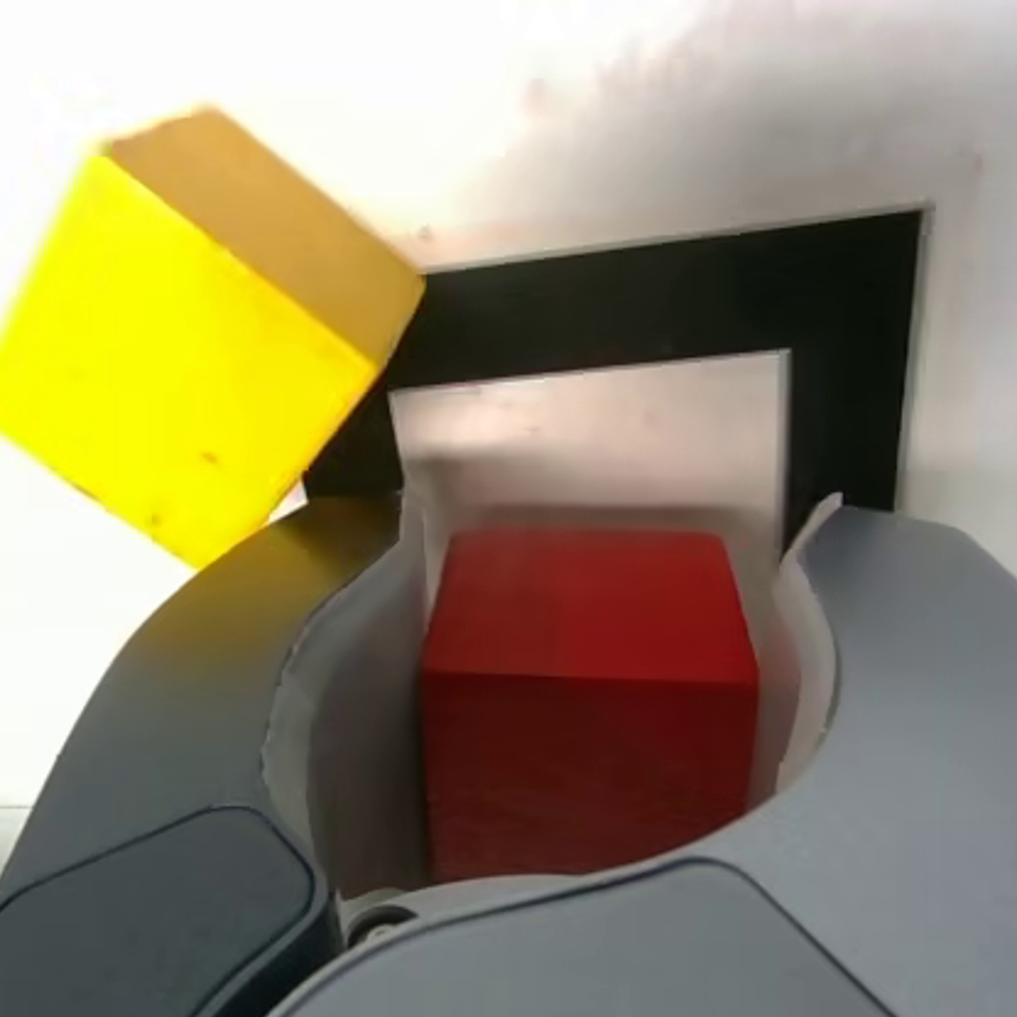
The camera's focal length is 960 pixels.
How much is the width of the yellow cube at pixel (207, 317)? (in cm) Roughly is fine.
4 cm
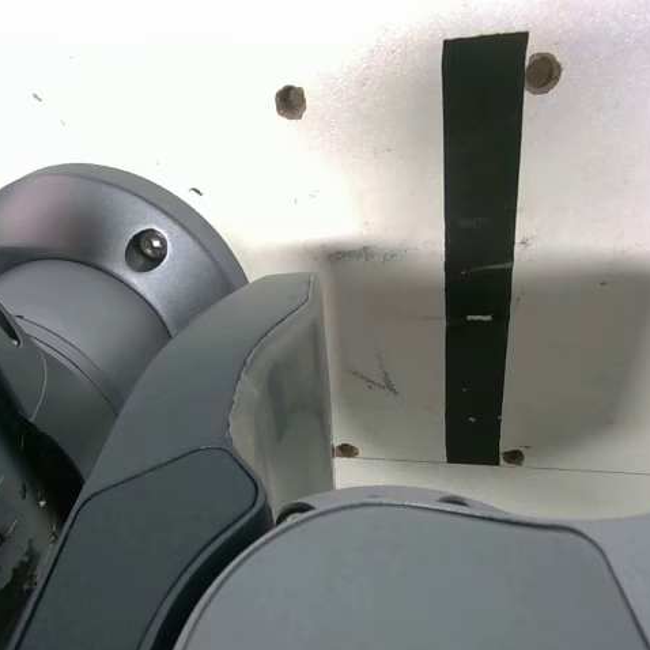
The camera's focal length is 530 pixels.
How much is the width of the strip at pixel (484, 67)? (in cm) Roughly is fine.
2 cm
